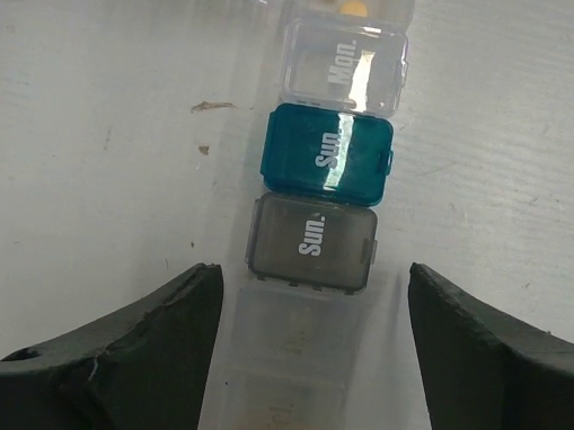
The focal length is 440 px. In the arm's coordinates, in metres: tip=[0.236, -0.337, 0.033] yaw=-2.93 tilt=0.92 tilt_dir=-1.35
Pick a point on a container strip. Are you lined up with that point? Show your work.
Container strip: pixel (312, 242)
Spot straight below the gripper: (313, 275)
Gap right in the picture ≈ 0.000 m
Gap up in the picture ≈ 0.011 m
Picture right, in the arm's axes = (cos(yaw), sin(yaw)) = (cos(-2.93), sin(-2.93)) = (-0.978, -0.210)
Picture up, in the arm's axes = (-sin(yaw), cos(yaw)) = (0.210, -0.978)
Move = gap right × picture right + gap up × picture up = 0.000 × (-0.978, -0.210) + 0.011 × (0.210, -0.978) = (0.002, -0.011) m
Target = tip + move = (0.236, -0.337) + (0.002, -0.011) = (0.238, -0.348) m
Distance to move = √(0.002² + (-0.011)²) = 0.011 m
Lined up (within 0.02 m)? 0.011 < 0.02, so yes
